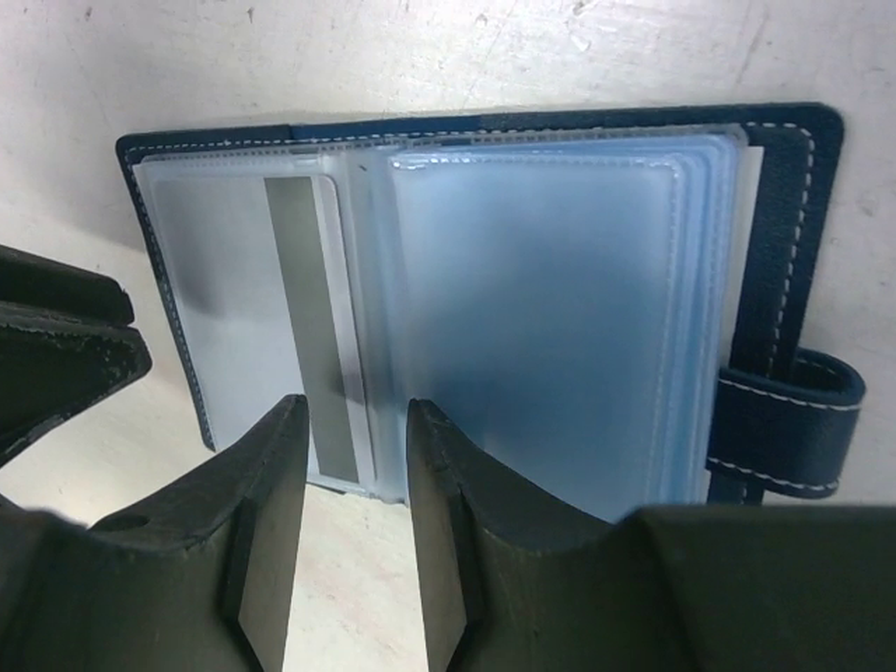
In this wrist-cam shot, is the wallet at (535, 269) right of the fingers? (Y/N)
Y
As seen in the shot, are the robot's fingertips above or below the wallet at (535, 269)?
In the shot, the robot's fingertips are below the wallet at (535, 269).
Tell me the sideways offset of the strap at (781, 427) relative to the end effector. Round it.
7 cm right, roughly.
